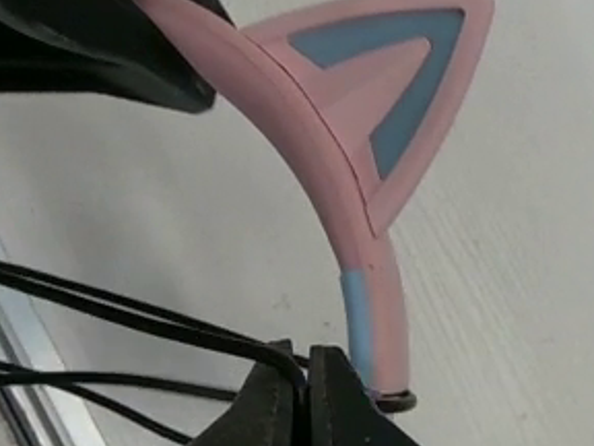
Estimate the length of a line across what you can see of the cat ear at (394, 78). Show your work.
Physical size ≈ 4.0 cm
Endpoints: (326, 123), (492, 15)
Size in pixels = sqrt((492 - 326)^2 + (123 - 15)^2) = 198 px
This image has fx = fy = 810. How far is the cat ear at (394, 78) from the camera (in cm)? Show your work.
Distance from the camera = focal length * physical size / size in pixels = 810 * 4.0 / 198 = 16.4 cm
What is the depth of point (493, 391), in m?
0.427
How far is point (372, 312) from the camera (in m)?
0.158
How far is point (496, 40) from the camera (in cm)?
43.1
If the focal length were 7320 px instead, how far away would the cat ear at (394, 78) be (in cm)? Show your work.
Distance from the camera = focal length * physical size / size in pixels = 7320 * 4.0 / 198 = 147.9 cm
